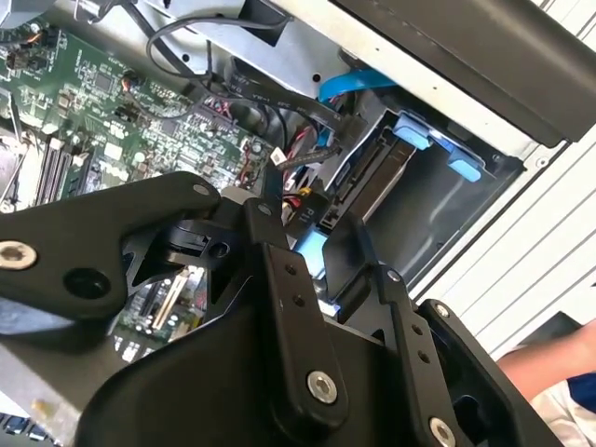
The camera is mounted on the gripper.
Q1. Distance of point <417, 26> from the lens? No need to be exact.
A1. approximately 13 cm

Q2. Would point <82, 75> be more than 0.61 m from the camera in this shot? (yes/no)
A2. no

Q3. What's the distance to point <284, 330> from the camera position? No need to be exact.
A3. approximately 7 cm

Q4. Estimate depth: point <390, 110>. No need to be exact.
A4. approximately 16 cm

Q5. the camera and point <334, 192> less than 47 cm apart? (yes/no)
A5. yes

